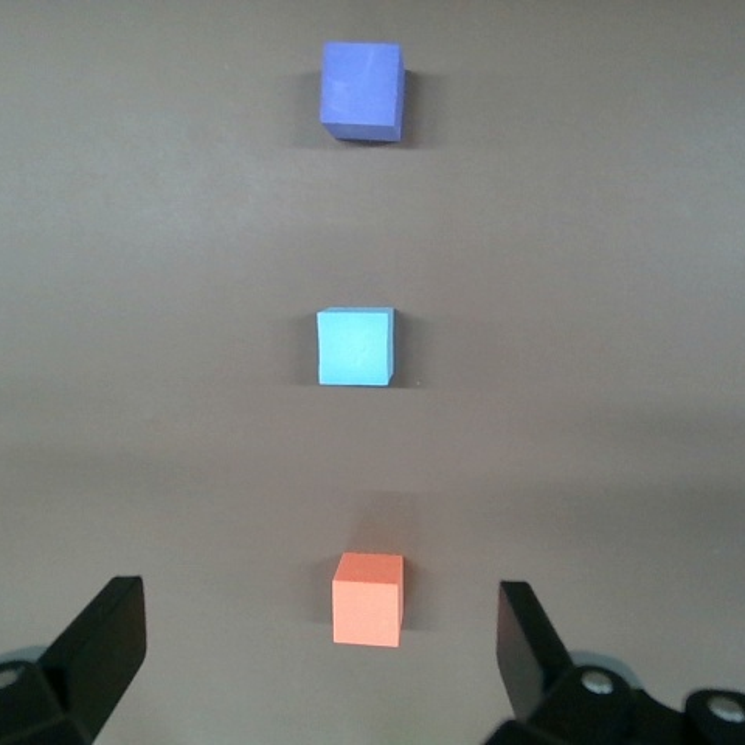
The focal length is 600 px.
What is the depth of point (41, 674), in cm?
11.3
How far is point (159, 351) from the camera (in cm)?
59.1
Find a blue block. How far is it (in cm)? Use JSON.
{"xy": [360, 107], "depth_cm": 47.3}
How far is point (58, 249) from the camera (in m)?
0.585
